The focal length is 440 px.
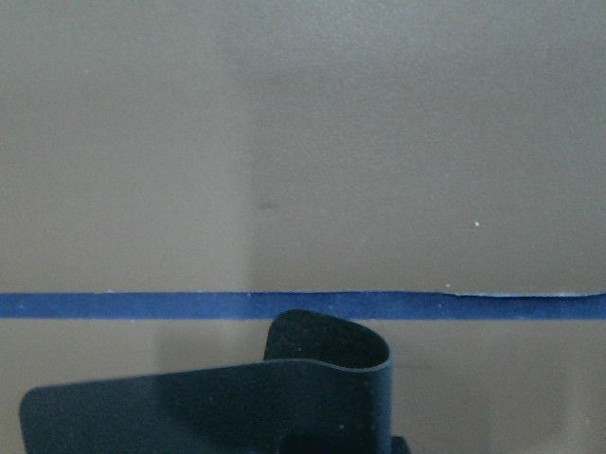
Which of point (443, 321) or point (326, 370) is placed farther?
point (443, 321)

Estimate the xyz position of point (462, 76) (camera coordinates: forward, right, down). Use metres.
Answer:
(0.145, 0.052, -0.050)

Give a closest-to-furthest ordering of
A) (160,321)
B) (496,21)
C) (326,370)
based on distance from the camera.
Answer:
(326,370) < (496,21) < (160,321)

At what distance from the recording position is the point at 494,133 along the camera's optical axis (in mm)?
145

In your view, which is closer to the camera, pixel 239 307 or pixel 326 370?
pixel 326 370

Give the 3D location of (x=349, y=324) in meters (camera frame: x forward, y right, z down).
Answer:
(0.144, 0.015, 0.033)

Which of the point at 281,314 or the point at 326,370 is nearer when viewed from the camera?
the point at 326,370

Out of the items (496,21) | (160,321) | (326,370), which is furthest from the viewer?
(160,321)

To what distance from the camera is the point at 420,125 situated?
0.484 feet

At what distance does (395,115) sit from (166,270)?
9.9 centimetres

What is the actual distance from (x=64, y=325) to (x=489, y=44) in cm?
18.3

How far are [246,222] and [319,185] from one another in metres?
0.03

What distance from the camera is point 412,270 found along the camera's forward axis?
15.1cm

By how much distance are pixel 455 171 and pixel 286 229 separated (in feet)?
0.20

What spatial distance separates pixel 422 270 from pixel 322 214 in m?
0.04

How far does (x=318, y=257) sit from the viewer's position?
0.15m

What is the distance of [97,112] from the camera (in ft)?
0.53

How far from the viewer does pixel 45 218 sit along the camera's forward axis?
16.6 centimetres

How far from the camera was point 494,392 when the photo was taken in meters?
0.15

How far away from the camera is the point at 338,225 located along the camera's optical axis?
0.502ft

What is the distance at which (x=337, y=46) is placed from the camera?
14.9 cm

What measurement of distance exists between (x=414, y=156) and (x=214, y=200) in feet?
0.23

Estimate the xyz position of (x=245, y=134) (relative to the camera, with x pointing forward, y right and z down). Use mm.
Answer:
(155, -21, -32)
